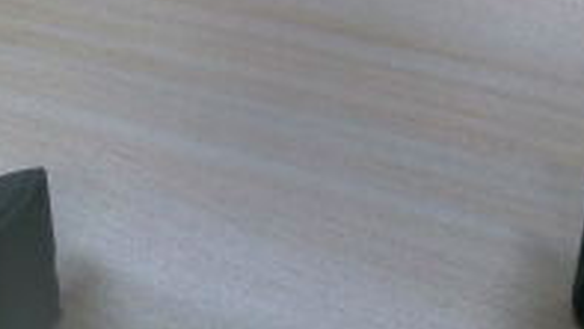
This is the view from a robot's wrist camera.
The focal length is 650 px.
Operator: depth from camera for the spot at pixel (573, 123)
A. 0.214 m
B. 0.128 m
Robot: B
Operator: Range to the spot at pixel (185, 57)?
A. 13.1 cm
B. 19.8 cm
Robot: A
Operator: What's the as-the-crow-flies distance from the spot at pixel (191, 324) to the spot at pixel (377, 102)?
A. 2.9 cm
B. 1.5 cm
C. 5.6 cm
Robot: C
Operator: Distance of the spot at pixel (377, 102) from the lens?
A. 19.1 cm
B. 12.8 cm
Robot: B
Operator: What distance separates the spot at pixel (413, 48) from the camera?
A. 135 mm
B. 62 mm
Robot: A
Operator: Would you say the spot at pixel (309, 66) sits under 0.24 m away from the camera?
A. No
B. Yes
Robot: B
